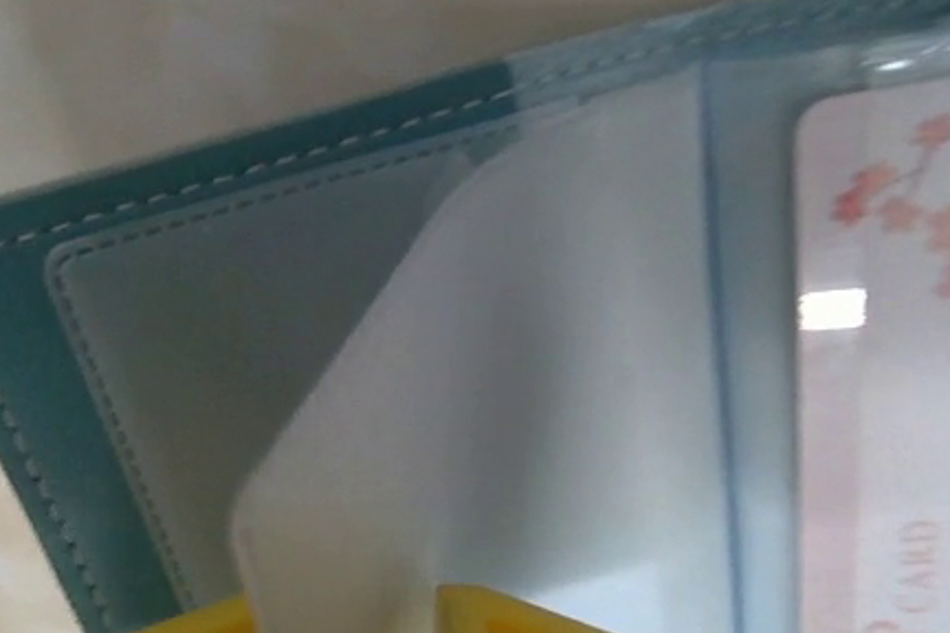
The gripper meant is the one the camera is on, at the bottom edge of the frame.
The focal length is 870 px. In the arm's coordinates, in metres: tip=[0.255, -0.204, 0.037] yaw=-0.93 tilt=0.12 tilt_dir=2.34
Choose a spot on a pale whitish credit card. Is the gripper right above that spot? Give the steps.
Pale whitish credit card: pixel (940, 190)
Spot straight below the gripper: (377, 624)
Offset right in the picture: about 0.052 m
Offset up in the picture: about 0.046 m
Picture right, in the arm's axes = (cos(yaw), sin(yaw)) = (cos(-0.93), sin(-0.93)) = (0.598, -0.802)
Picture up, in the arm's axes = (-sin(yaw), cos(yaw)) = (0.802, 0.598)
Move = offset right * picture right + offset up * picture up = 0.052 * (0.598, -0.802) + 0.046 * (0.802, 0.598) = (0.068, -0.014) m
Target = tip + move = (0.255, -0.204) + (0.068, -0.014) = (0.323, -0.218) m
Length of the move = sqrt(0.068^2 + (-0.014)^2) = 0.069 m
Lined up (within 0.02 m)? 0.069 >= 0.02, so no
